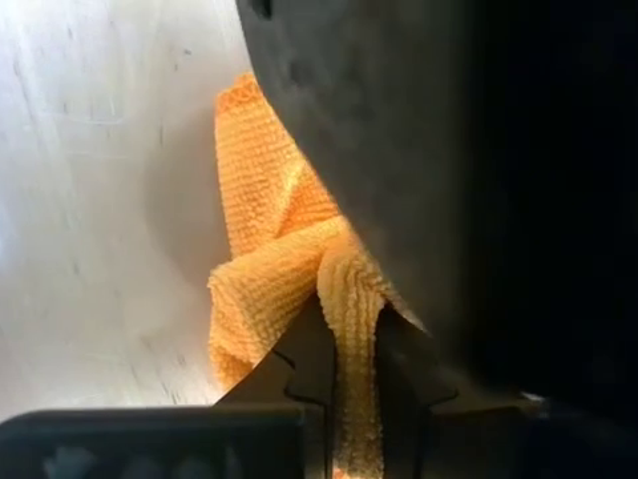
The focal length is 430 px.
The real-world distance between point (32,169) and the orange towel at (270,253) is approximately 5.5 centimeters.
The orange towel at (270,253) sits 10.3 centimeters from the camera.
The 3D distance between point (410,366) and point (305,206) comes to 5.5 centimeters.
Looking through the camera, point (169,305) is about 10.9 centimeters away.
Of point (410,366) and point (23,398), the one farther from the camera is point (23,398).
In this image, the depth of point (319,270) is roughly 9.7 centimeters.
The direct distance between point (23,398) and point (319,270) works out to 7.4 centimeters.
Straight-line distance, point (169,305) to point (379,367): 5.7 centimeters.
